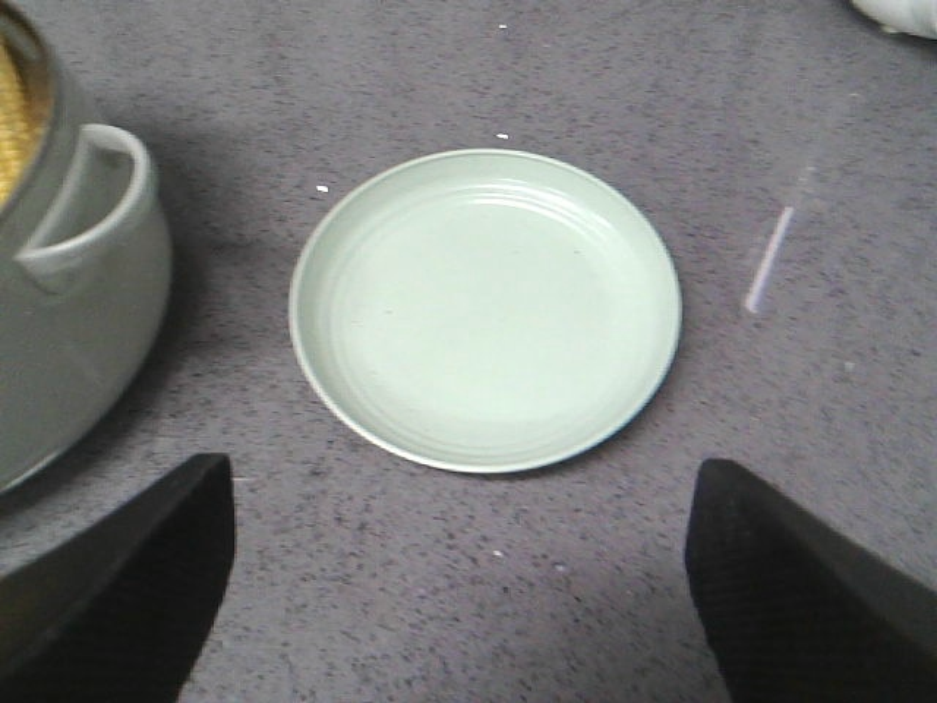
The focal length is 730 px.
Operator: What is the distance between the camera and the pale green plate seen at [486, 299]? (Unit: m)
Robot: 0.391 metres
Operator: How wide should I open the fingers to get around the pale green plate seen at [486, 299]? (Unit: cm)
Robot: 19.3 centimetres
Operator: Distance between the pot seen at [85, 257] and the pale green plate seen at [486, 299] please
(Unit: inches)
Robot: 7.5 inches
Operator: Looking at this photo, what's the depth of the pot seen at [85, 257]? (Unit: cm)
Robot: 27.6 centimetres
